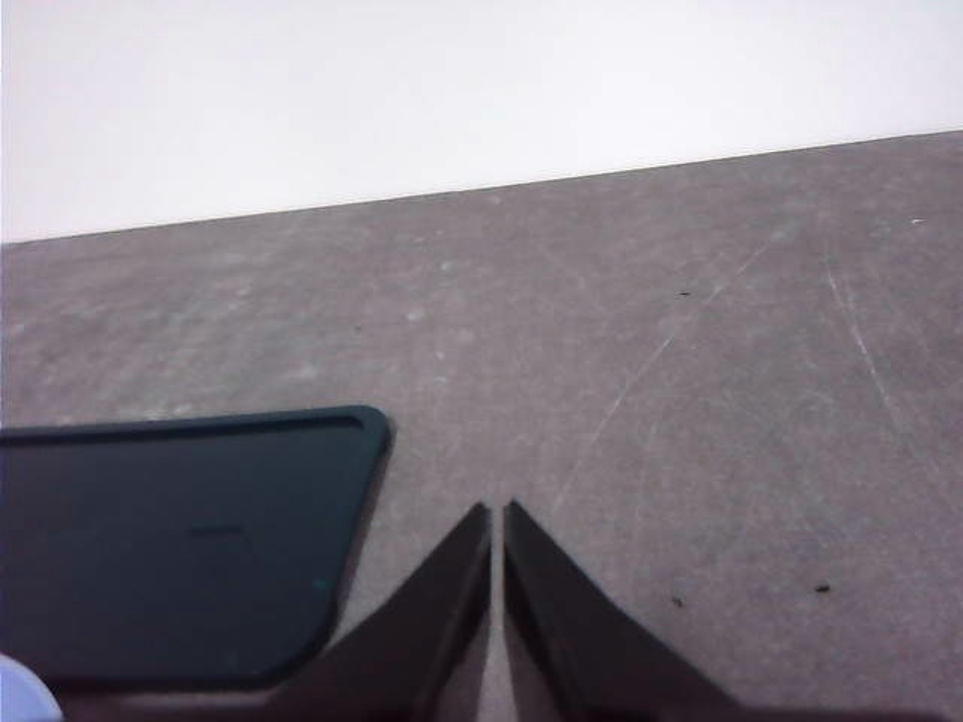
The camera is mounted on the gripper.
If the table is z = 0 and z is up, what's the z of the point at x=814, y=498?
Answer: 0 millimetres
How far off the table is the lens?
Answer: 216 millimetres
